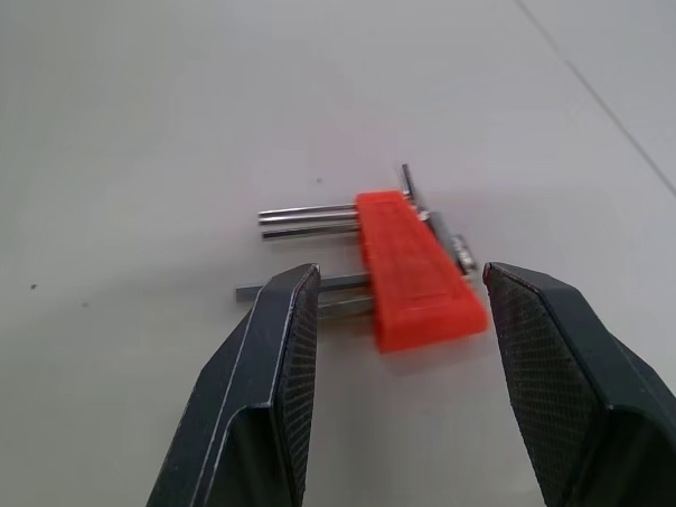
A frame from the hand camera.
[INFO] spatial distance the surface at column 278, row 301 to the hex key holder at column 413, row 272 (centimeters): 5.4
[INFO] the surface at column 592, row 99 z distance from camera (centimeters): 21.1
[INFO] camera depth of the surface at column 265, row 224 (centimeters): 13.7
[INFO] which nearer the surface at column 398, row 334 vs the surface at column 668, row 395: surface at column 668, row 395
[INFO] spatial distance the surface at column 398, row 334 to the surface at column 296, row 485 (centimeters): 5.0
